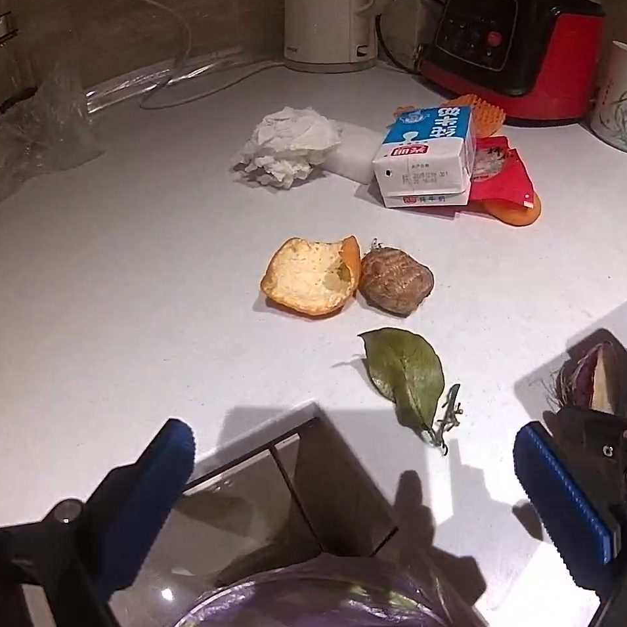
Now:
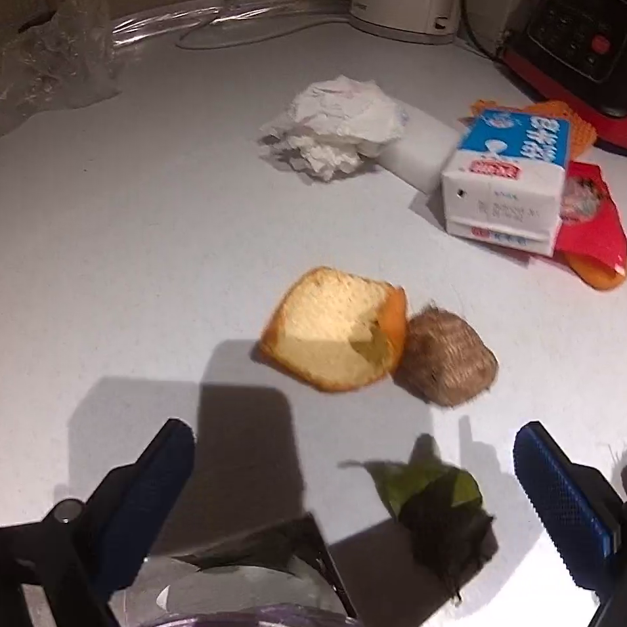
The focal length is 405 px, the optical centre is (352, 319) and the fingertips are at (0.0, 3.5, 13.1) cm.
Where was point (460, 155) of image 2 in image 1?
[384, 147]
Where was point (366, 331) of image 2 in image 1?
[334, 276]
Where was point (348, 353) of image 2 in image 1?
[324, 292]
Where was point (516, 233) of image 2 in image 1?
[435, 193]
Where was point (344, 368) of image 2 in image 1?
[323, 299]
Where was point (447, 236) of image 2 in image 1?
[386, 209]
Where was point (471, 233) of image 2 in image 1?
[403, 202]
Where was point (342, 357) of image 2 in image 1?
[320, 294]
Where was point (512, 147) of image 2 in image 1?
[423, 133]
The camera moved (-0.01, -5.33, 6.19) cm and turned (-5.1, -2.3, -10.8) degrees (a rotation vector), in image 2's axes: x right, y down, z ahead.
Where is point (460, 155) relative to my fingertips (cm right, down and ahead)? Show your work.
In image 1: (384, 147)
Lens distortion: noticeable, but triangulation still works here
Corrected for the turn = (384, 147) rotated by (5.1, 2.3, 10.8) degrees = (439, 113)
Shift in y = 113 − 155 = -42 px
Pixels from centre = 113 − 319 = -206 px
Depth = (focal length × move down − pixels from centre × move ahead) / shift = (405 × (-5.33) − (-206) × 6.19) / (-42) = (-2158.65 − (-1275.14)) / (-42) = -883.51 / (-42) = 21.0 cm
Right of the camera ≈ 6.1 cm
Down from the camera ≈ -9.3 cm
From the fingertips = (right, down, depth) − fingertips = (6.1, -9.3, 21.0) − (0.0, 3.5, 13.1) = (6.1, -12.8, 7.9) cm
Between the fingers? no
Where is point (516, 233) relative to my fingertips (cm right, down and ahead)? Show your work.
In image 1: (435, 193)
Lens distortion: noticeable, but triangulation still works here
Corrected for the turn = (435, 193) rotated by (5.1, 2.3, 10.8) degrees = (481, 171)
Shift in y = 171 − 233 = -62 px
Pixels from centre = 171 − 319 = -148 px
Depth = (focal length × move down − pixels from centre × move ahead) / shift = (405 × (-5.33) − (-148) × 6.19) / (-62) = (-2158.65 − (-916.12)) / (-62) = -1242.53 / (-62) = 20.0 cm
Right of the camera ≈ 8.7 cm
Down from the camera ≈ -4.6 cm
From the fingertips = (right, down, depth) − fingertips = (8.7, -4.6, 20.0) − (0.0, 3.5, 13.1) = (8.7, -8.1, 6.9) cm
Between the fingers? no
